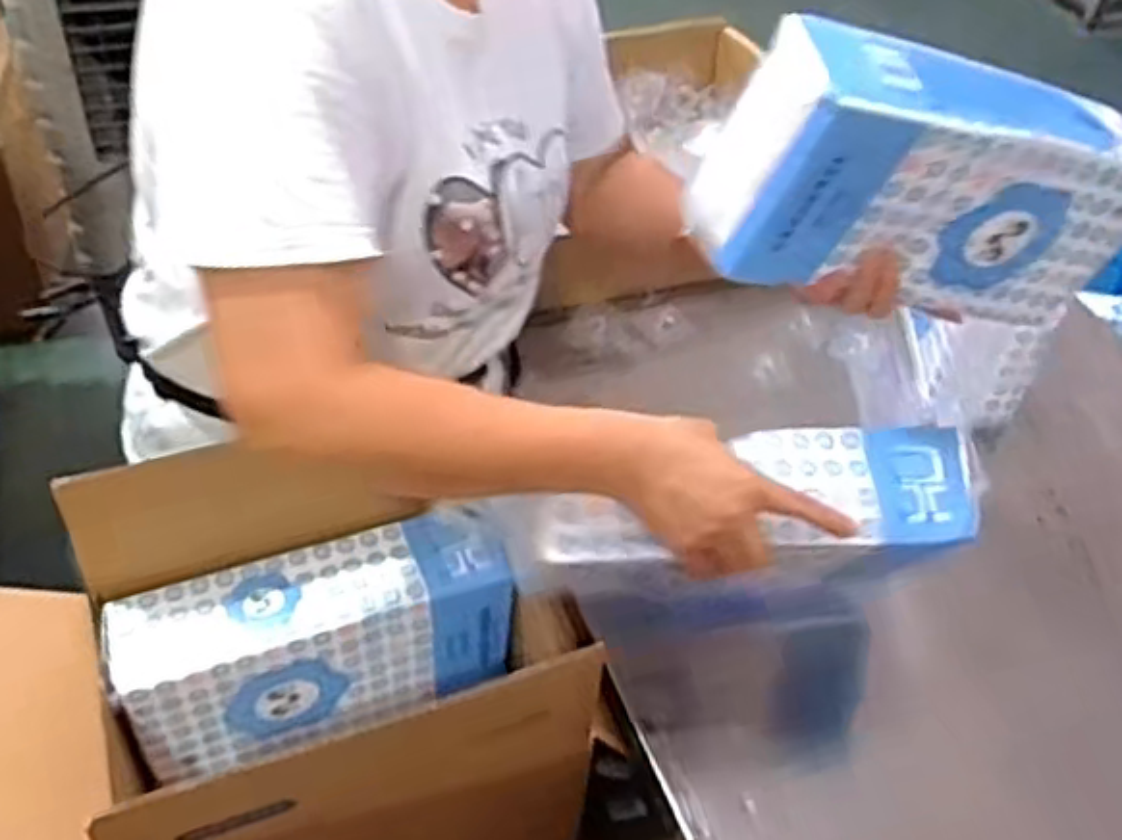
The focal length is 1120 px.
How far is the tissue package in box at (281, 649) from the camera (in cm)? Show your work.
Endpoints: (114, 703), (516, 589)
Actual size ≈ 36.3 cm
Size in pixels = √((516 - 114)² + (703 - 589)²) = 418 px
Distance = focal length × actual size / size in pixels = 1120 × 36.3 / 418 = 97.3 cm
